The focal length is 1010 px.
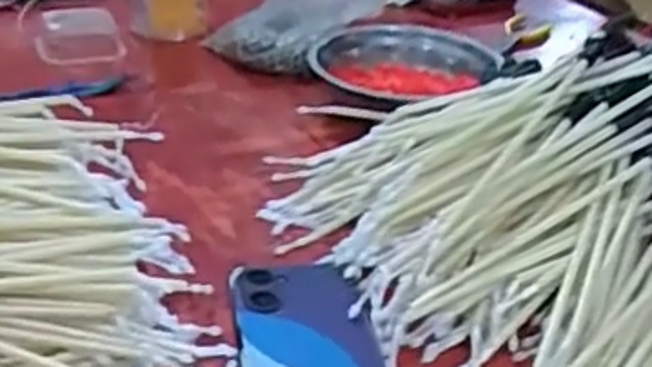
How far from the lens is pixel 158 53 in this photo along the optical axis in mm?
1019

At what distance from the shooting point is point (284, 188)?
749 mm

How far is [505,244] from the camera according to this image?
2.019 feet

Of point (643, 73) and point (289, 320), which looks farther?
point (643, 73)

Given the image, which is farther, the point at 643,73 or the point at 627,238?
the point at 643,73

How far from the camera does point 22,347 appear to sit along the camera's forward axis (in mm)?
506

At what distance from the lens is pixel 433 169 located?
0.65 meters

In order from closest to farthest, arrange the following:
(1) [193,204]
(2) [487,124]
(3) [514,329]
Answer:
(3) [514,329] → (2) [487,124] → (1) [193,204]

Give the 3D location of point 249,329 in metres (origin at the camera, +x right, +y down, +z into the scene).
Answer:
(-0.043, 0.083, 0.570)

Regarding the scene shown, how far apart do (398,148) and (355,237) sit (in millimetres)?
79

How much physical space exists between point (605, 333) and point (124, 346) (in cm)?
26.3

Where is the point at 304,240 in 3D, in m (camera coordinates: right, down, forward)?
(-0.015, 0.039, 0.686)

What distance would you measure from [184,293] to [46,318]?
9.3cm

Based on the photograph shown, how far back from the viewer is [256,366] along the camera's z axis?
539 millimetres

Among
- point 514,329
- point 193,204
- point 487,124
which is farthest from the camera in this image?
point 193,204

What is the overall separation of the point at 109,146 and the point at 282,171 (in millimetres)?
140

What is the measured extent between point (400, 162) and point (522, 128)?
0.266ft

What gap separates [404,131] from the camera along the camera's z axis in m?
0.68

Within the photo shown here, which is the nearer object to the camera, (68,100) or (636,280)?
(636,280)

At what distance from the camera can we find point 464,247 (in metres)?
0.60

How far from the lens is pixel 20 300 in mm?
516

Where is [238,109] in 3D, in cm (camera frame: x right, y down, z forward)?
(-7.7, -6.5, 89.2)

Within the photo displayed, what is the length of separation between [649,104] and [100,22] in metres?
0.57
